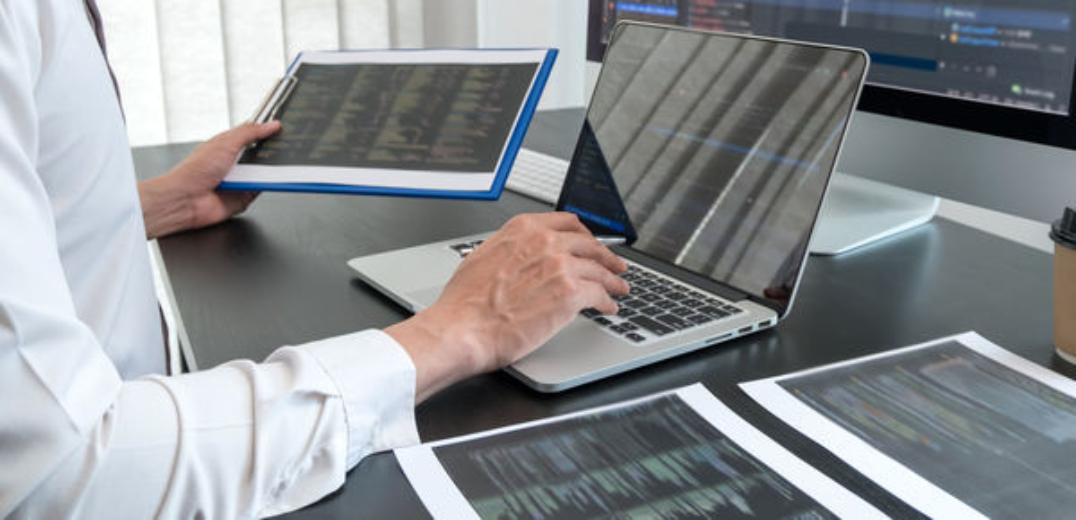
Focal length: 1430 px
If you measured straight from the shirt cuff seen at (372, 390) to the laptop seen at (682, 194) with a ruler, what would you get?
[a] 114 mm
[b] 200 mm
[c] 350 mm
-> [c] 350 mm
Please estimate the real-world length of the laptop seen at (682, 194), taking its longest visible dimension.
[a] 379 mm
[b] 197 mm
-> [a] 379 mm
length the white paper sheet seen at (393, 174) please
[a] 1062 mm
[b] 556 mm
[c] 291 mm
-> [c] 291 mm
